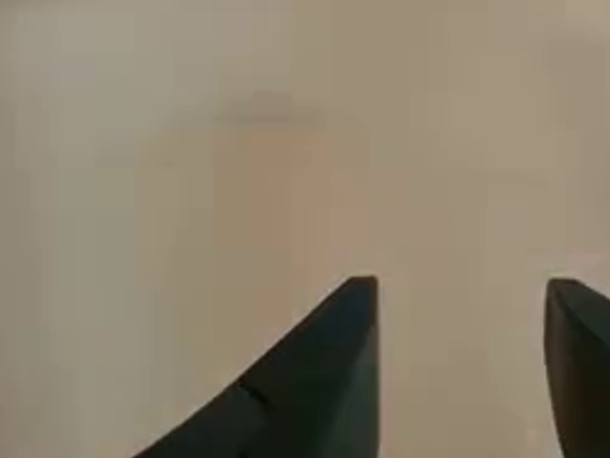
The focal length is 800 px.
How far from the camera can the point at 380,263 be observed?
22.0 cm

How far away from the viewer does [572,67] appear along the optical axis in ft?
0.816

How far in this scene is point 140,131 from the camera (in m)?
0.232

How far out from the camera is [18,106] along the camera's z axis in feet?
0.762

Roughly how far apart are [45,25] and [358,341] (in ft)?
0.628

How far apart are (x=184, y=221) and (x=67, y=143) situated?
0.040 meters

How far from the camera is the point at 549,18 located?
0.839 feet

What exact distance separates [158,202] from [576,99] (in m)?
0.132

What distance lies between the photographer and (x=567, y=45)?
252 mm

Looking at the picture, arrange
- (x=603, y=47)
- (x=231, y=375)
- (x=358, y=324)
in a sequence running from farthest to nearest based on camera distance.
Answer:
(x=603, y=47) → (x=231, y=375) → (x=358, y=324)

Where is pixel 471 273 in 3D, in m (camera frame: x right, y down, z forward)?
(0.047, 0.012, 0.220)

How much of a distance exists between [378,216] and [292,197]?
2.5 cm

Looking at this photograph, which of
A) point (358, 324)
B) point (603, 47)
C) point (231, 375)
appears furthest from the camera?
point (603, 47)

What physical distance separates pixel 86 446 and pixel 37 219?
0.061 m

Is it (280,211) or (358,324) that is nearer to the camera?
(358,324)

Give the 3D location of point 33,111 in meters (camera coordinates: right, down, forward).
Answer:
(-0.075, -0.033, 0.232)

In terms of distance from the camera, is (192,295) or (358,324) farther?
(192,295)

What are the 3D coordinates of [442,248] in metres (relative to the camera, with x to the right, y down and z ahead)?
(0.039, 0.005, 0.223)

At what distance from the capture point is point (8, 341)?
20.7cm

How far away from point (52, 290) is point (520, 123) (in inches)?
5.56

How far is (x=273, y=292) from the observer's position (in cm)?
21.6

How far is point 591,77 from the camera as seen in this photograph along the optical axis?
24.8 cm
